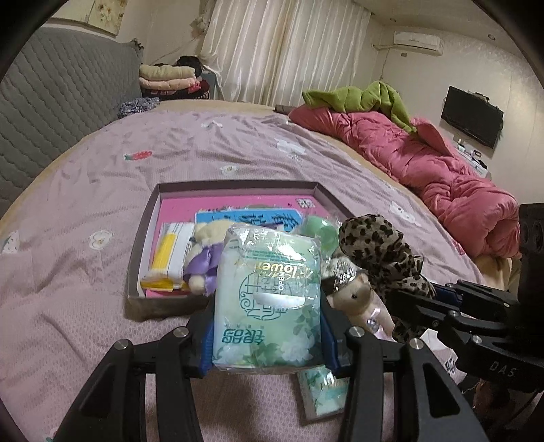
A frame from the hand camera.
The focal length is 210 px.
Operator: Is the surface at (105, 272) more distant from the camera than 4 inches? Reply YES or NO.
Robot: YES
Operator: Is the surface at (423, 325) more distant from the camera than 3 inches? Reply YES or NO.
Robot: YES
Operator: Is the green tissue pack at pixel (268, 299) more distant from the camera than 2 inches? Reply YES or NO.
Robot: YES
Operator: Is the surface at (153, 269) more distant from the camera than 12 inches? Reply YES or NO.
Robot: NO
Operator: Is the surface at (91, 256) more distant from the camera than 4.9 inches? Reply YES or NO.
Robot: YES
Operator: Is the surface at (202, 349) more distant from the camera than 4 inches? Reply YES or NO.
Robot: NO
